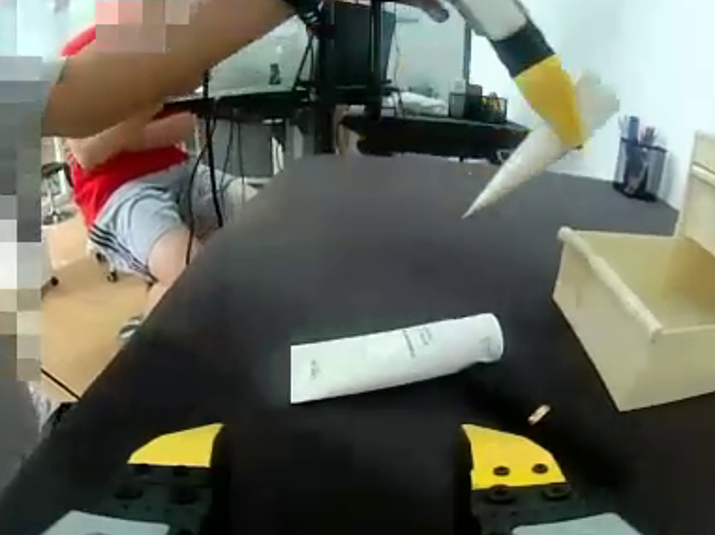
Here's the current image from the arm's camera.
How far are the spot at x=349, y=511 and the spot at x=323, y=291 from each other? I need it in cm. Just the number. 17.1
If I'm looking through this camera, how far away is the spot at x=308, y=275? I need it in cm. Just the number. 30.7
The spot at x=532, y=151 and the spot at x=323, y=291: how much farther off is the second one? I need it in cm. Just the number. 11.2
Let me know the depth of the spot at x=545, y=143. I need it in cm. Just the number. 16.9
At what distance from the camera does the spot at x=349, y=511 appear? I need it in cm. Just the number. 13.6
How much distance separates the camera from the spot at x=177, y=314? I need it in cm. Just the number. 25.0
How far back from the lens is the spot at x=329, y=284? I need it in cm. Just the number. 29.4
